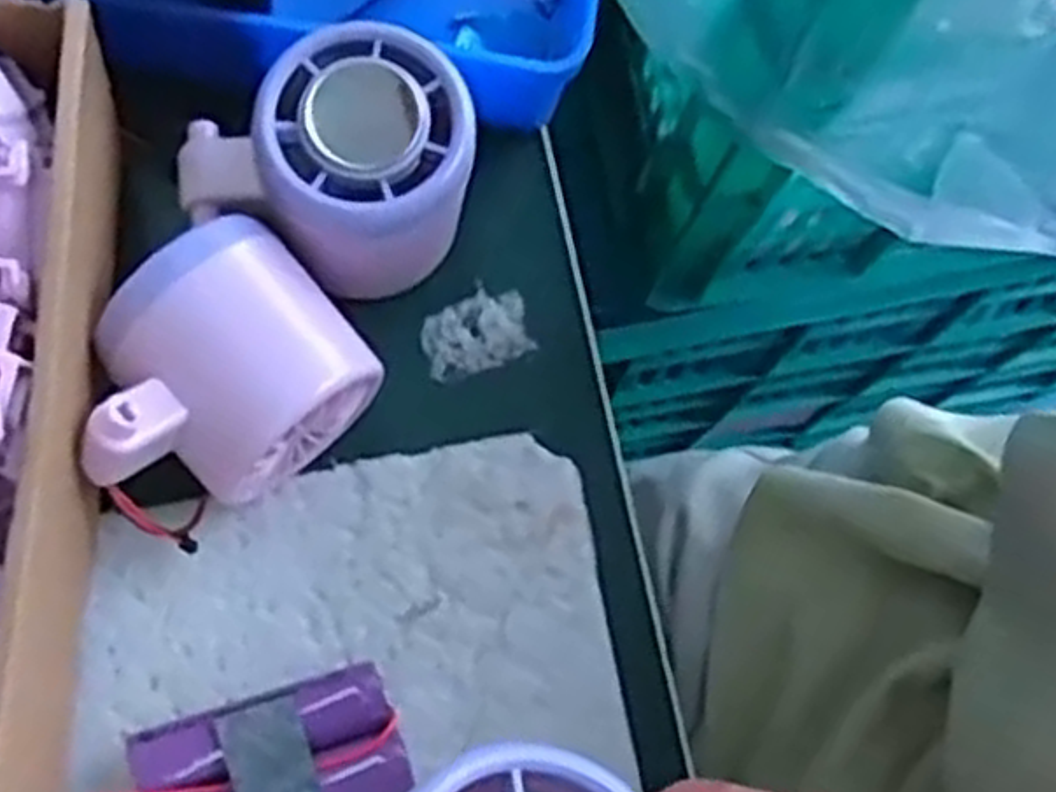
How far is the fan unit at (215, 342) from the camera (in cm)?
31.5
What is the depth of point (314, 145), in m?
0.304
